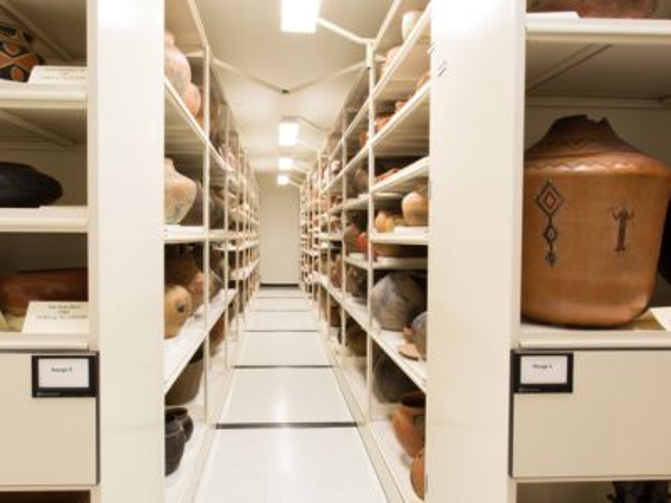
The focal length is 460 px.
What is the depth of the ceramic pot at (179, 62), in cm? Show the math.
Opposite edges: (172, 34), (178, 93)
Actual size ≈ 21.8 cm
Apparent size = √((178 - 172)² + (93 - 34)²) = 59 px
Distance = focal length · actual size / apparent size = 460 · 21.8 / 59 = 170.0 cm
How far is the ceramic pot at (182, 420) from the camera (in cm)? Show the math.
Opposite edges: (186, 408), (186, 438)
Actual size ≈ 13.5 cm
Apparent size = 438 - 408 = 30 px
Distance = focal length · actual size / apparent size = 460 · 13.5 / 30 = 207.0 cm
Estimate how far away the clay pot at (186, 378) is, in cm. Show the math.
Opposite edges: (203, 349), (165, 404)
Actual size ≈ 34.0 cm
Apparent size = √((203 - 165)² + (404 - 349)²) = 67 px
Distance = focal length · actual size / apparent size = 460 · 34.0 / 67 = 233.4 cm
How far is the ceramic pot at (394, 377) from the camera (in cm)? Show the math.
Opposite edges: (373, 354), (411, 393)
Actual size ≈ 29.0 cm
Apparent size = √((411 - 373)² + (393 - 354)²) = 54 px
Distance = focal length · actual size / apparent size = 460 · 29.0 / 54 = 247.0 cm
